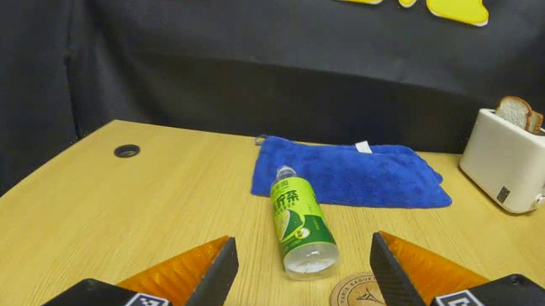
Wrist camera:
1. Order the glossy green label at pixel (301, 228) and the pale wooden table at pixel (118, 215) by distance to the camera: which is closest?
glossy green label
2. Give me the range from the camera to the blue terry cloth at pixel (353, 175). Give it in cm. Leave out the unit.
40.4
3. Please report the distance between the lens and the round tan coaster at pixel (360, 302). Give it in cm. Leave out the unit.
20.5
4. By what amount is the spot at pixel (193, 29) deeper than the spot at pixel (191, 201) (cm)? Leave out the unit.
10.7
5. What's the depth of the spot at pixel (243, 180) in this frame (cm)? Leave out the unit.
42.2
6. How much more distant from the viewpoint is the spot at pixel (506, 258) than the spot at pixel (227, 276) (cm)? Leave out the unit.
10.1
7. From this vantage point, how far off is the spot at pixel (290, 296) (cm)? Leave out the unit.
22.4
